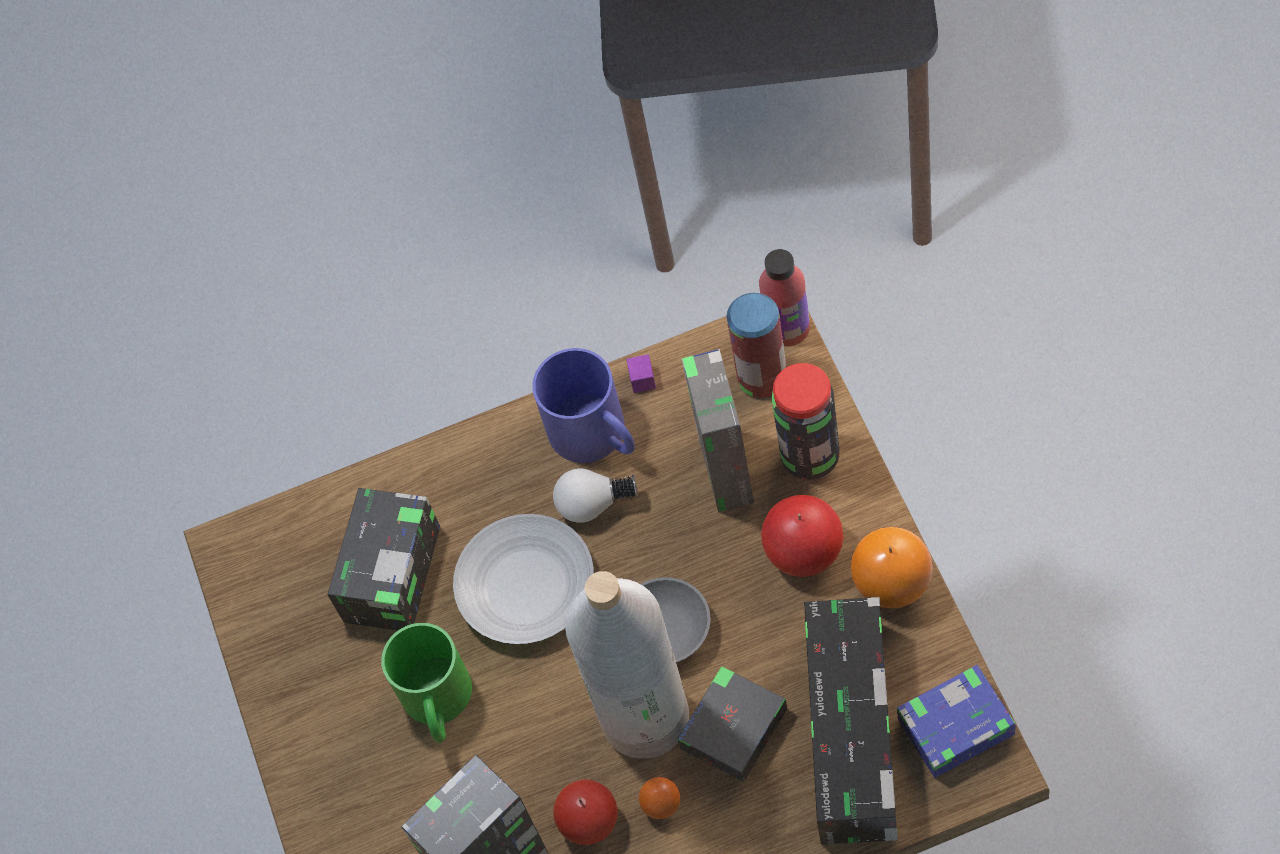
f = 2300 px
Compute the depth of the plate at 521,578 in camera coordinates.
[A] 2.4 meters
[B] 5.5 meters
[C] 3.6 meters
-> A
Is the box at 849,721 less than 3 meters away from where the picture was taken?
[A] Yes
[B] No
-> A
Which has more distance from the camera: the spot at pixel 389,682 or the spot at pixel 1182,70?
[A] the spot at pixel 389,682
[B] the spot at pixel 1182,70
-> B
